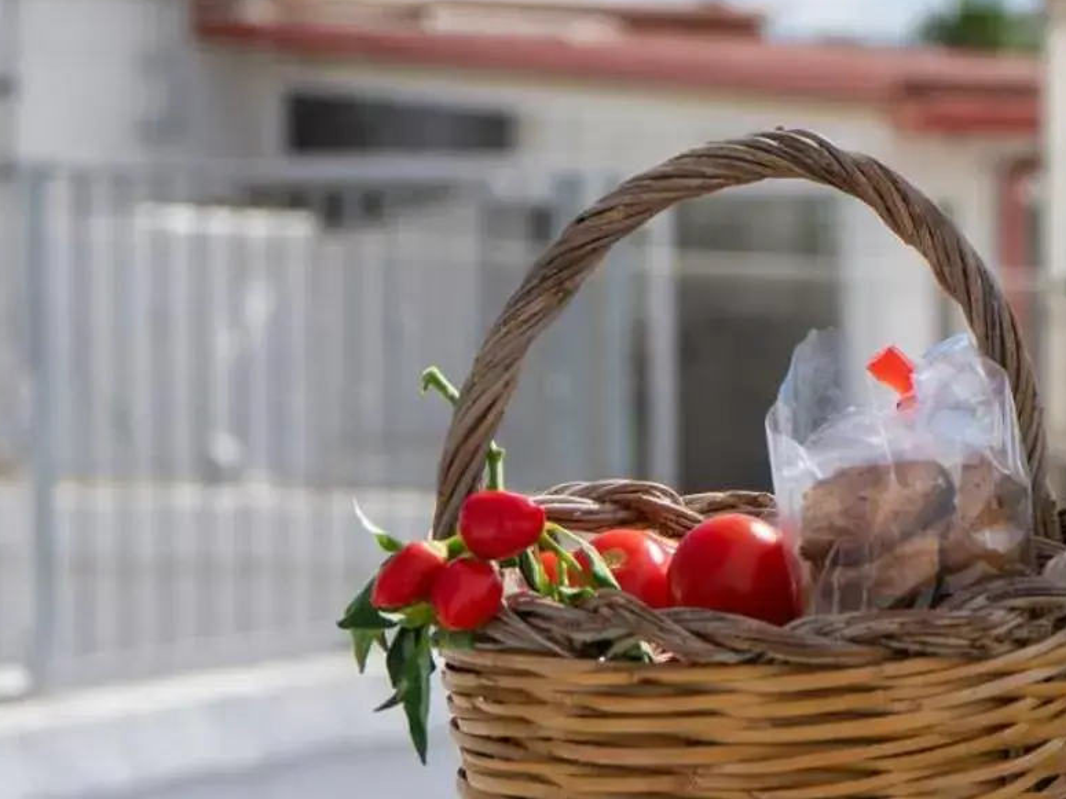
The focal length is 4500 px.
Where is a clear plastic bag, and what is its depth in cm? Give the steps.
Pixel: (898, 473)
Edges: (817, 332), (963, 586)
Apparent span = sqrt((963 - 817)^2 + (586 - 332)^2) = 293 px
Real span ≈ 8.2 cm
Distance = focal length * real span / apparent span = 4500 * 8.2 / 293 = 125.9 cm
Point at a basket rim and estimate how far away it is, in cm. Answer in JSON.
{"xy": [805, 638], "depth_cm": 119.2}
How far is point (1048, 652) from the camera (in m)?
1.242
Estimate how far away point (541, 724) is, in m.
1.209
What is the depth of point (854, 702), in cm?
120.2
